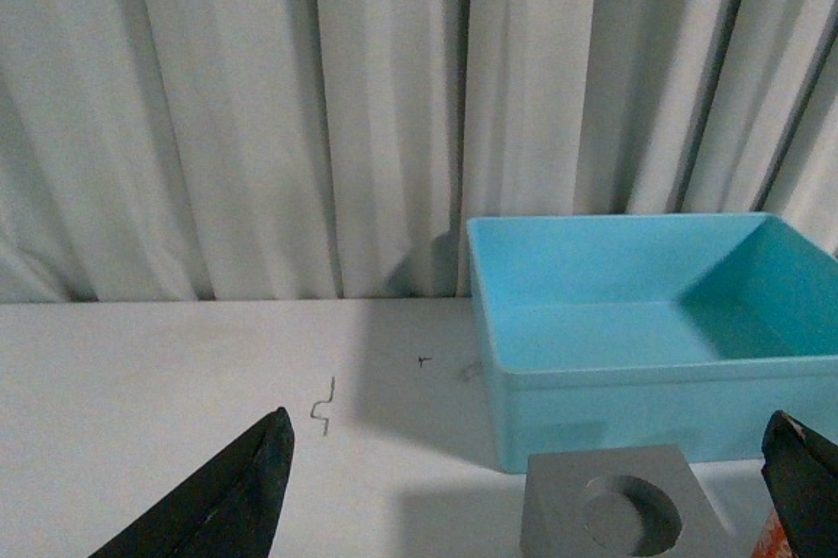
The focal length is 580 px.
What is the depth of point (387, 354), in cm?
54.9
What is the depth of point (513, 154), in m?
0.530
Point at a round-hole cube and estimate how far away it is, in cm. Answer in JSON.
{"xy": [622, 548], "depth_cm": 29.1}
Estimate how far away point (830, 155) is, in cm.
56.4
